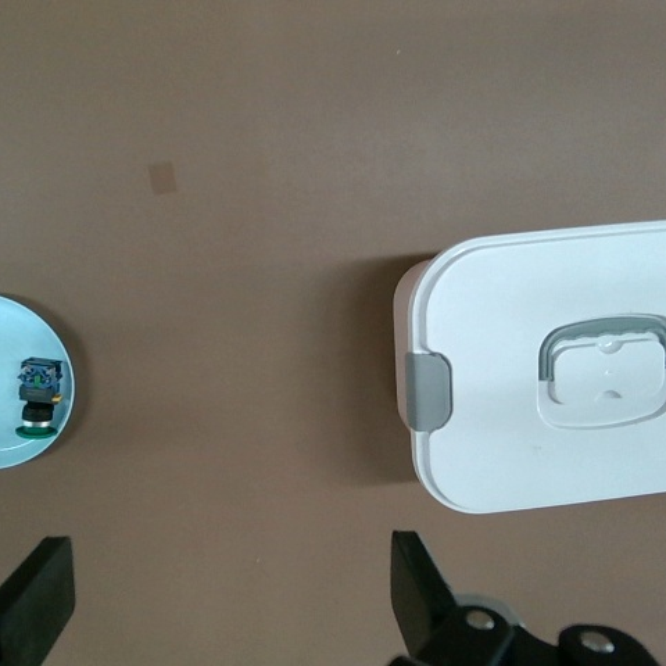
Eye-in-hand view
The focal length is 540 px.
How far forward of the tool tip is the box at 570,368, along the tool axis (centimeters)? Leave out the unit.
27.3
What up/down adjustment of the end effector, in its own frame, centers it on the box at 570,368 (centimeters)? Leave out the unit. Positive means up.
1.5
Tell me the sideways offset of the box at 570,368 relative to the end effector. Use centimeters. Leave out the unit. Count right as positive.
25.5
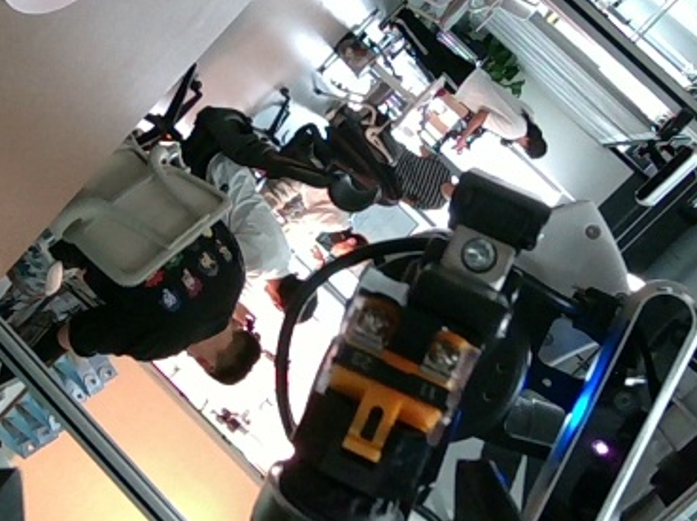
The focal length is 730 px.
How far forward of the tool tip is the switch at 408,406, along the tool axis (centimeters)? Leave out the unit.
6.8
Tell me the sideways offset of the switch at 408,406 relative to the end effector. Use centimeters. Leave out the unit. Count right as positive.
4.8
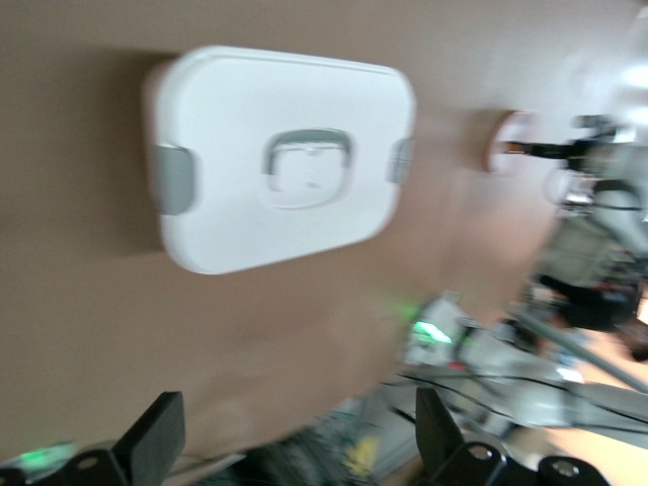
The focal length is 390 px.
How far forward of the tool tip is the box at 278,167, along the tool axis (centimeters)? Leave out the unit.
27.9
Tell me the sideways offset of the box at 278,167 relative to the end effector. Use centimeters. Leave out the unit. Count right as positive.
-4.3
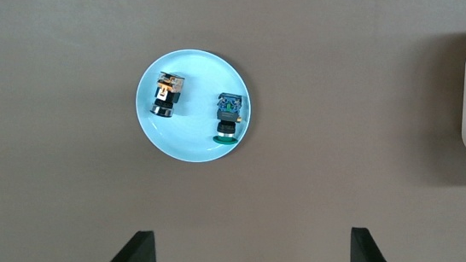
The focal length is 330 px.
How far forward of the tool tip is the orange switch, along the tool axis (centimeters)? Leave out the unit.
34.2
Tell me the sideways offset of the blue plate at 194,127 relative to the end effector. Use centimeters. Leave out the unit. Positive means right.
-12.5
